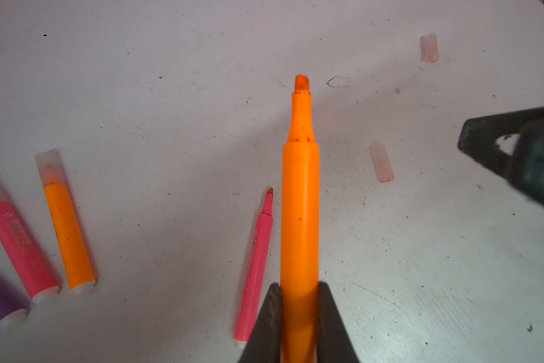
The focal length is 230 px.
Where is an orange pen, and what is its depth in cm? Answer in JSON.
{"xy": [299, 235], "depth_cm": 8.5}
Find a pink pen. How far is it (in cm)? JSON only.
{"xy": [265, 219], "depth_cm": 21.4}
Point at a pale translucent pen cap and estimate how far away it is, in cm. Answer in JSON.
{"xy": [49, 162], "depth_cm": 22.6}
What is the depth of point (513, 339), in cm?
20.5
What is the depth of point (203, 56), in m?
0.292
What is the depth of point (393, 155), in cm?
26.0
